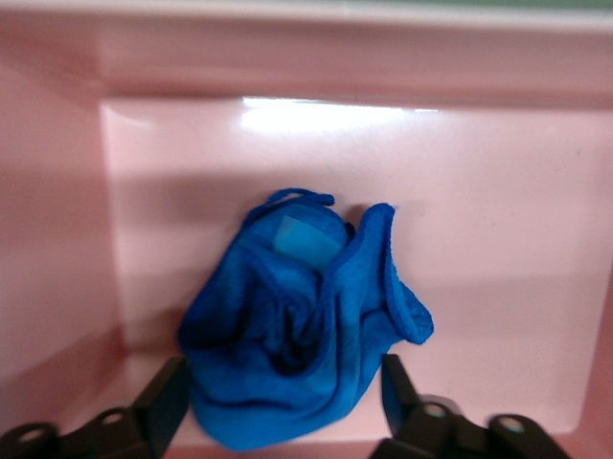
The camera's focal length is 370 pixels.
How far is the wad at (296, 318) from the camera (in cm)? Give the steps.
Real span ≈ 13.1 cm
Edge pixels: (257, 206), (332, 423)
Apparent span = √((332 - 257)² + (423 - 206)²) = 230 px
Depth = focal length · real span / apparent span = 370 · 13.1 / 230 = 21.1 cm
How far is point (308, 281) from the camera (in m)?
0.196
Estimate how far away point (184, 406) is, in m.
0.146
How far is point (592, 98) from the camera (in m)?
0.187
